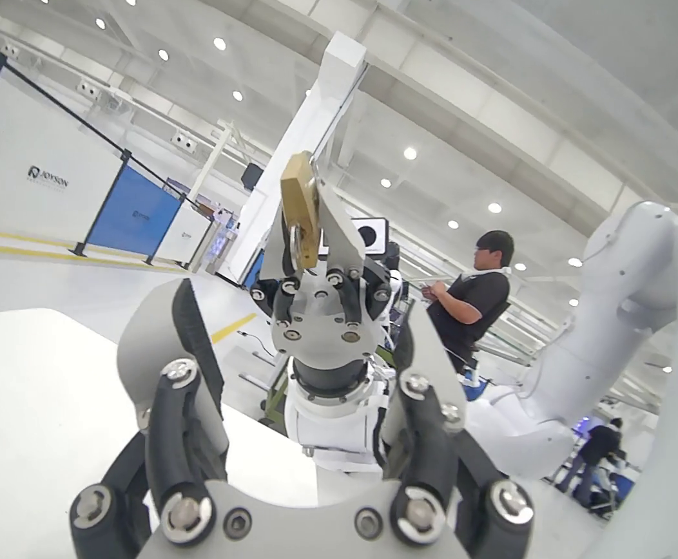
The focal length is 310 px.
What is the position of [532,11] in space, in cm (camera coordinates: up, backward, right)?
(411.7, -492.8, 297.4)

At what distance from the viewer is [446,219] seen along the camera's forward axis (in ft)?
25.844

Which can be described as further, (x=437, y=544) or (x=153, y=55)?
(x=153, y=55)

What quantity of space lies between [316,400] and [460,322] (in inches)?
63.18

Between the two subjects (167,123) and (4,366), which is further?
(167,123)

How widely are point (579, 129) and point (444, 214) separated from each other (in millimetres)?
2910

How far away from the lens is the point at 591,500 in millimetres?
4285

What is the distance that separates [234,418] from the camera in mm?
540

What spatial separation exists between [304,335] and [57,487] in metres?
0.316

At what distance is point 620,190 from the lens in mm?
5951

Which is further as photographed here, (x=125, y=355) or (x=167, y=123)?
(x=167, y=123)

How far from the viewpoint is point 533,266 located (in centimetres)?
771.0

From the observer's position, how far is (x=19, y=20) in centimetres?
585.7

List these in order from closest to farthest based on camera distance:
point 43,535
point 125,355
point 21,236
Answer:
point 125,355, point 43,535, point 21,236

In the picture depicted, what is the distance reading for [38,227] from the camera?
2.434 metres

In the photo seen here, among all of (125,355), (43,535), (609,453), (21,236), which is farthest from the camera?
(609,453)

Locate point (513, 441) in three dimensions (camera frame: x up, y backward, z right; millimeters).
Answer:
(-225, -421, 245)

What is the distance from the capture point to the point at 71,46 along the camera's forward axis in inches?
250.70

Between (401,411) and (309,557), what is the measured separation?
0.050 m

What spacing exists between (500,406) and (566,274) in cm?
865.1

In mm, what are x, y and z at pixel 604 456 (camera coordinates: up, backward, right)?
(-2565, -4327, 3915)

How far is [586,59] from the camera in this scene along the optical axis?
197.24 inches

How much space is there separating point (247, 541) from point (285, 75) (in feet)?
26.130
